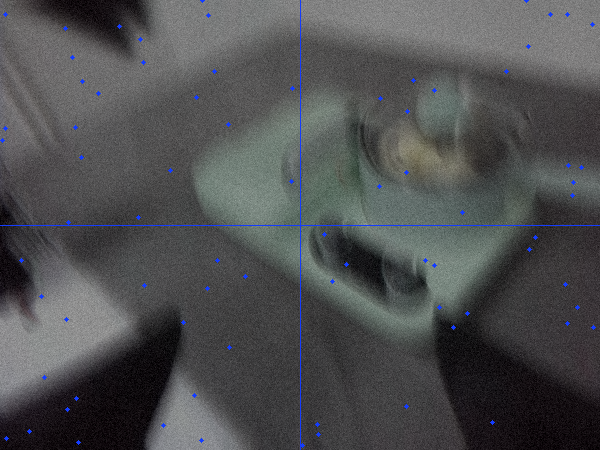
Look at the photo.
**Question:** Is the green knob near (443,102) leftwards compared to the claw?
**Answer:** no

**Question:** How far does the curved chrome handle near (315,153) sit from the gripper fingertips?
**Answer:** 36 centimetres

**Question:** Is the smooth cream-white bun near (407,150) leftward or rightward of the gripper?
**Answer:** right

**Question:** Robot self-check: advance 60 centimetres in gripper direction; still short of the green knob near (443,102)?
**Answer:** no

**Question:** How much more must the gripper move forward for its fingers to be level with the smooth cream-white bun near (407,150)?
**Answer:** 34 centimetres

